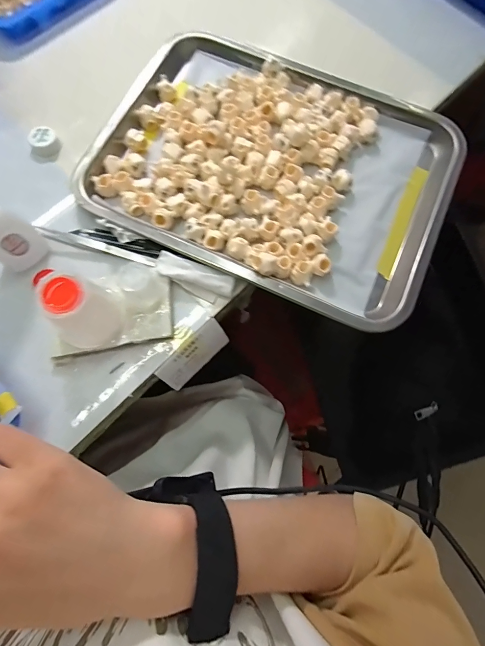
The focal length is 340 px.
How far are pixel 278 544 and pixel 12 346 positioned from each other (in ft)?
0.922

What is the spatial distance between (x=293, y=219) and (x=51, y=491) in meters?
0.285

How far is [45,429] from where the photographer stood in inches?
11.71

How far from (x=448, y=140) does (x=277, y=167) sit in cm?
18.6

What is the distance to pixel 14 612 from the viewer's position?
0.440ft

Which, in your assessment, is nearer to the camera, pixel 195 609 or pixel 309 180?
pixel 195 609

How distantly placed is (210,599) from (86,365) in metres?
0.212

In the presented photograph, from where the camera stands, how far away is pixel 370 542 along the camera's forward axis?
0.226m

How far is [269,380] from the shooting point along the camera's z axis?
1.791 ft

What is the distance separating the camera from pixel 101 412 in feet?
0.983

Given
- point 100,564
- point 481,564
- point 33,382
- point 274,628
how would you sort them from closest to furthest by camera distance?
point 100,564
point 274,628
point 33,382
point 481,564

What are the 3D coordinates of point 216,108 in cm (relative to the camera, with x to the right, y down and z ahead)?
(-2.8, -23.3, 37.4)

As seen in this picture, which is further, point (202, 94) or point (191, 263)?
point (202, 94)

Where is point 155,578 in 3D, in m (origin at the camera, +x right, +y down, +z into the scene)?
(-0.041, 0.122, 0.163)

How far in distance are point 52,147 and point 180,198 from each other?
0.159m

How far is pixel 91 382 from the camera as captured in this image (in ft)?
1.013

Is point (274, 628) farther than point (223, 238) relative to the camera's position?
No

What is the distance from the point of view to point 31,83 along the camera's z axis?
0.414 metres

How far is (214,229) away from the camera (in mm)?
334

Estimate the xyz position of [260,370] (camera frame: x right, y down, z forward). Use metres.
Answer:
(0.028, 0.076, 0.544)

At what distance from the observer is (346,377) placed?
1.791 feet

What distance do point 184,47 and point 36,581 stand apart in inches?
19.80

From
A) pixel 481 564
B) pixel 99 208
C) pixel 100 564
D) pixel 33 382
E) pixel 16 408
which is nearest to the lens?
pixel 100 564
